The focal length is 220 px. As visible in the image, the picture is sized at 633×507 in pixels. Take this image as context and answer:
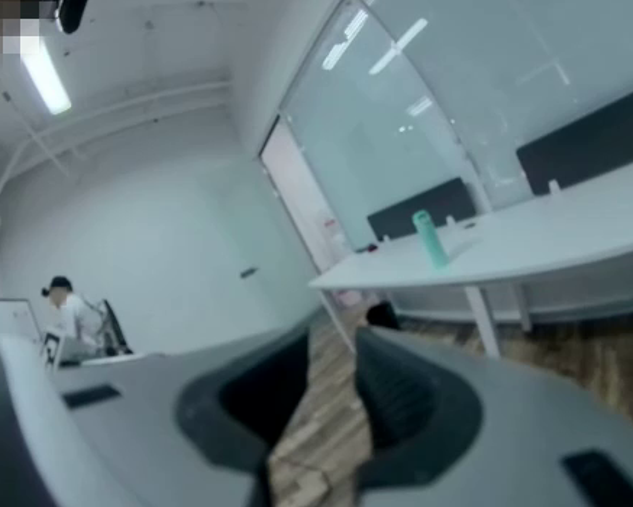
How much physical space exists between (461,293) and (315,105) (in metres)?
1.855

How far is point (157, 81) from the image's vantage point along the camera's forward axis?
6.180 feet

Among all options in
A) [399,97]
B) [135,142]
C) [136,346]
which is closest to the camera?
[399,97]

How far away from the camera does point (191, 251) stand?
2.427 m

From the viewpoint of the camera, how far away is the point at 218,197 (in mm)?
2611

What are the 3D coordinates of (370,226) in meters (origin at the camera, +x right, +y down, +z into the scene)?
(0.428, -0.210, 1.689)

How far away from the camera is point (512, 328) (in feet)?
3.582

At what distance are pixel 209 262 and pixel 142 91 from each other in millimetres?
2407

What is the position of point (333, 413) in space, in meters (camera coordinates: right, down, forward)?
(0.106, 1.079, 1.317)

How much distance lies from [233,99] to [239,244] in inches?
83.26

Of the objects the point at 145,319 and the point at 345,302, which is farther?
the point at 345,302

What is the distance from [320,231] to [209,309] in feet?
6.360

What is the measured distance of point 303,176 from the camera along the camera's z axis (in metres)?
2.869

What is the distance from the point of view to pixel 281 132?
237.8 centimetres

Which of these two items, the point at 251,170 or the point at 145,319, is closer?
the point at 145,319

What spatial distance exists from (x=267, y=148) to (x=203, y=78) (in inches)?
55.31

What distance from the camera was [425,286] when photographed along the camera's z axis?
78.1 centimetres

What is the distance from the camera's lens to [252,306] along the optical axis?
2.603 metres

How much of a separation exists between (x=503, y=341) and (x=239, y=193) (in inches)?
119.85

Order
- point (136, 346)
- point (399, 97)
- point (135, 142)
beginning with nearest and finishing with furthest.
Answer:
1. point (399, 97)
2. point (136, 346)
3. point (135, 142)

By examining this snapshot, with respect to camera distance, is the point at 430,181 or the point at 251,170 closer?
the point at 430,181

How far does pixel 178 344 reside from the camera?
2236mm

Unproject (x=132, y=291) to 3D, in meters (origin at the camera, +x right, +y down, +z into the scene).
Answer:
(-2.099, 0.497, 2.102)
